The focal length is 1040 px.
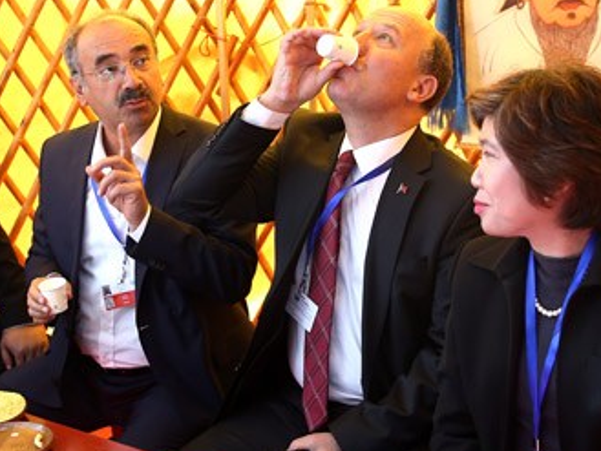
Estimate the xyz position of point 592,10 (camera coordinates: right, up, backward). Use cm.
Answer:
(77, 57, -283)

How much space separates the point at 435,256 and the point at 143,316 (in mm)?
672

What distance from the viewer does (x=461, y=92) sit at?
3.05m

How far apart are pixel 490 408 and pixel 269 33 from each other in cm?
231

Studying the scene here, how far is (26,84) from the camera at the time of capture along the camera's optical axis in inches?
132

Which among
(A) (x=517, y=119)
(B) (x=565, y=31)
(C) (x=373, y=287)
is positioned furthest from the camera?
(B) (x=565, y=31)

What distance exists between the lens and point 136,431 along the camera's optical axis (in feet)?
7.15

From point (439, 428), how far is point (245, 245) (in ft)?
2.07

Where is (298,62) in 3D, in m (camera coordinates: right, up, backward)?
(0.00, 0.30, -1.93)

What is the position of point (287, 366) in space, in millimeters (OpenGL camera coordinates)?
(-26, -283, -2085)

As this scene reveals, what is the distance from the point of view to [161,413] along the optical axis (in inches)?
86.7

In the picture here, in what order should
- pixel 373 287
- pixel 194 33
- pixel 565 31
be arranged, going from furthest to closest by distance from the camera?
1. pixel 194 33
2. pixel 565 31
3. pixel 373 287

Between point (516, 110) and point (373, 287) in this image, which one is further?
point (373, 287)

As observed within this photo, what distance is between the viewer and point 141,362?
7.59 feet

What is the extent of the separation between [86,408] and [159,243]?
1.78 ft

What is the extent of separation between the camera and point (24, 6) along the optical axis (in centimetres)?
356

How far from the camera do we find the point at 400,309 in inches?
73.8

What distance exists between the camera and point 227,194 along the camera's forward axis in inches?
79.5

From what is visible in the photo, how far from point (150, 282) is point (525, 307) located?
89 centimetres

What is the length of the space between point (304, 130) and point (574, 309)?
780 millimetres

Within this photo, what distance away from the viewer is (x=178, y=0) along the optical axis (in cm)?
375

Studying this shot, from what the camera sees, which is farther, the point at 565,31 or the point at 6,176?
the point at 6,176

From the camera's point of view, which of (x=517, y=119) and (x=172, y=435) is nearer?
(x=517, y=119)
